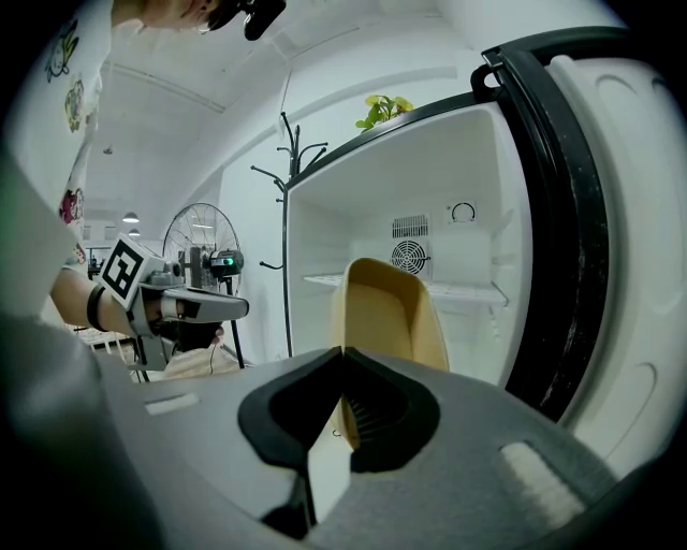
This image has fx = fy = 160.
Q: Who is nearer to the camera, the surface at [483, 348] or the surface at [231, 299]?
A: The surface at [231, 299] is the nearer one.
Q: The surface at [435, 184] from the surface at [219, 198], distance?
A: They're about 199.7 cm apart.
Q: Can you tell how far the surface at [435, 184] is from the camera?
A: Looks like 26.0 cm.
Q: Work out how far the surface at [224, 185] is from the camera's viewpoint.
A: The depth is 135.4 cm.
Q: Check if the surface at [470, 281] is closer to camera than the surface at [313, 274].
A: yes
